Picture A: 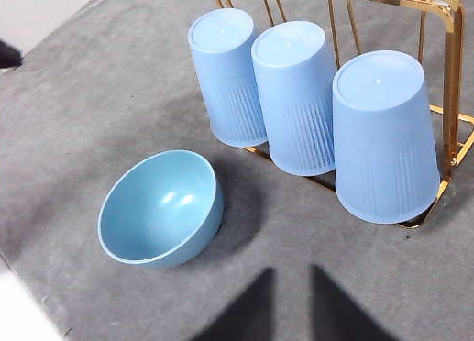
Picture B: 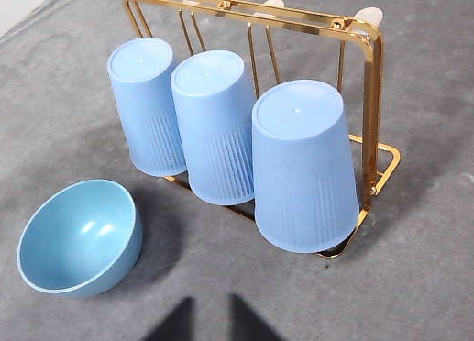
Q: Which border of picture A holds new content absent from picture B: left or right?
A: left
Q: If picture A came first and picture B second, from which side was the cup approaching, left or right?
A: right
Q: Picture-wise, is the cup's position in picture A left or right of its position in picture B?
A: right
